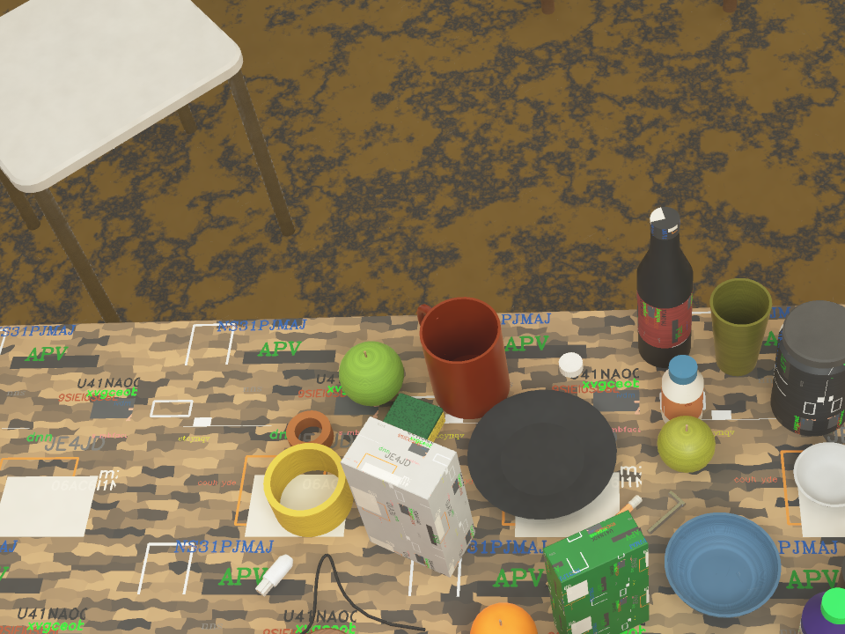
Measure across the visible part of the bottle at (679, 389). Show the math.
Actual size ≈ 4.3 cm
Edges: (662, 389), (702, 389)
Size in pixels = 702 - 662 = 40 px
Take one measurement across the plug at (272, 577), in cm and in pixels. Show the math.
Actual size ≈ 5.0 cm
Edges: (259, 593), (290, 556)
Size in pixels = √((290 - 259)² + (593 - 556)²) = 48 px
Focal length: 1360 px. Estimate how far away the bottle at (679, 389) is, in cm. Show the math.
Depth = focal length × actual size / size in pixels = 1360 × 4.3 / 40 = 146.2 cm
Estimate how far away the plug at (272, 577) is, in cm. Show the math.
Depth = focal length × actual size / size in pixels = 1360 × 5.0 / 48 = 141.7 cm
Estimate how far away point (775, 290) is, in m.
2.402
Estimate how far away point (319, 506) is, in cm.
145.3
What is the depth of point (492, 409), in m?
1.531
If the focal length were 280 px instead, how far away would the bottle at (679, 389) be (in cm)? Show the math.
Depth = focal length × actual size / size in pixels = 280 × 4.3 / 40 = 30.1 cm
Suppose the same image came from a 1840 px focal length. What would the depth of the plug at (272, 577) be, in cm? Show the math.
Depth = focal length × actual size / size in pixels = 1840 × 5.0 / 48 = 191.7 cm
